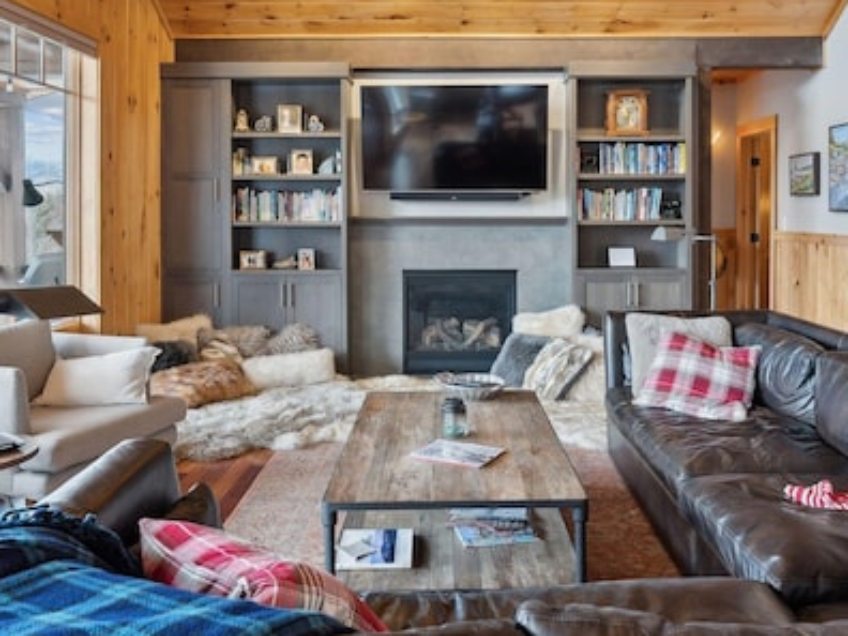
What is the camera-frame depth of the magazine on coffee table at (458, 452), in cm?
256.1
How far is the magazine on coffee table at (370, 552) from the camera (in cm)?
238.5
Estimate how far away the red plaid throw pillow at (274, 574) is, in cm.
112.1
